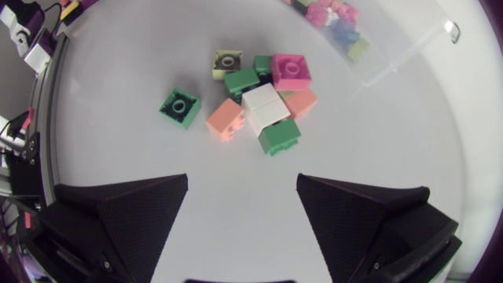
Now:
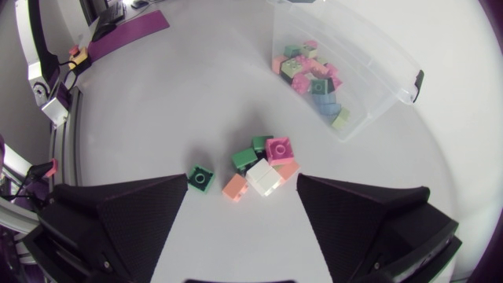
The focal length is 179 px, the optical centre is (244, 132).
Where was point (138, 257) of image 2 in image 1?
on the gripper
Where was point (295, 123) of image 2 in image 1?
[308, 53]
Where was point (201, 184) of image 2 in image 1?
[180, 114]
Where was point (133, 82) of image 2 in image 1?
[121, 16]
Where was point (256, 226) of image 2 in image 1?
[252, 178]
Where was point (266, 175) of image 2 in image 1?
[269, 104]
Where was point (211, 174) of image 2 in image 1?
[193, 100]
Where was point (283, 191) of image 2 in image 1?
hidden
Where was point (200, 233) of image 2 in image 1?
hidden
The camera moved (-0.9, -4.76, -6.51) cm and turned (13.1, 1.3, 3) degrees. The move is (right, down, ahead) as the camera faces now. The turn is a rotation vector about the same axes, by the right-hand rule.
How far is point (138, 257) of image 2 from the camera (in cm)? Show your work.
Same point in image 1: it moves with the camera, so can't triangulate
Estimated depth ≈ 4.8 cm
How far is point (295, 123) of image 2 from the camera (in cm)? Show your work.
Same point in image 1: (308, 53)
Lens distortion: too large to triangulate
Estimated depth ≈ 31.8 cm
